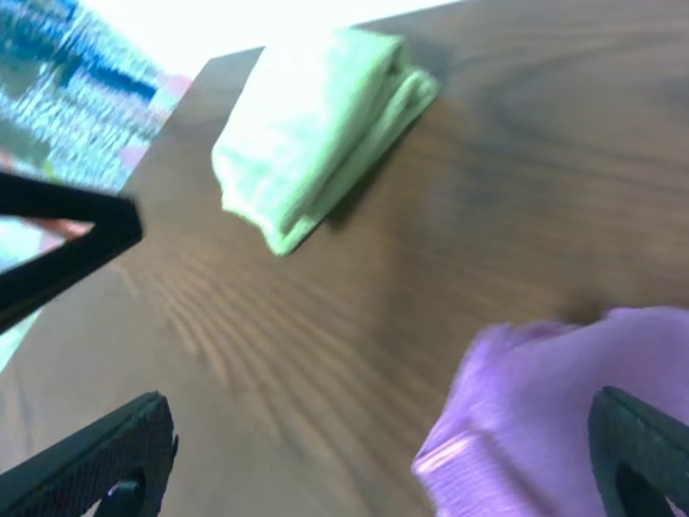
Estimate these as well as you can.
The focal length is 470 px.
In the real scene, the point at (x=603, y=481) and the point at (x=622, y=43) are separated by 24.8 cm, point to point.
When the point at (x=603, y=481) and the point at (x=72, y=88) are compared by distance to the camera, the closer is the point at (x=603, y=481).
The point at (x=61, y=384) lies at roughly 53.5 cm from the camera.
